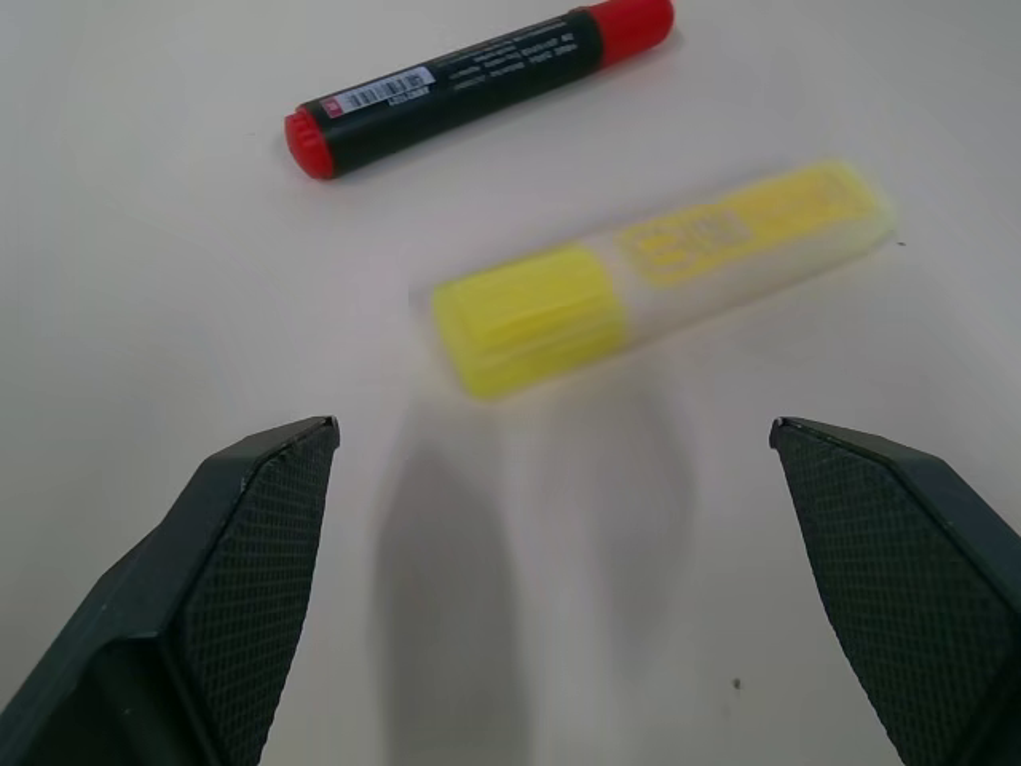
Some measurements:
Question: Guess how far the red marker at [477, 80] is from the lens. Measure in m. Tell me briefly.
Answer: The depth of the red marker at [477, 80] is 0.16 m.

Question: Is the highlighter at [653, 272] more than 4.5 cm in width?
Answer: no

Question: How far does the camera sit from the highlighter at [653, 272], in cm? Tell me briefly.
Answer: From the viewpoint of this photo, the highlighter at [653, 272] is 14 cm away.

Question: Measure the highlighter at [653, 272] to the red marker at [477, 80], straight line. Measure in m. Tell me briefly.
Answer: Going straight from the highlighter at [653, 272] to the red marker at [477, 80] covers 0.07 m.

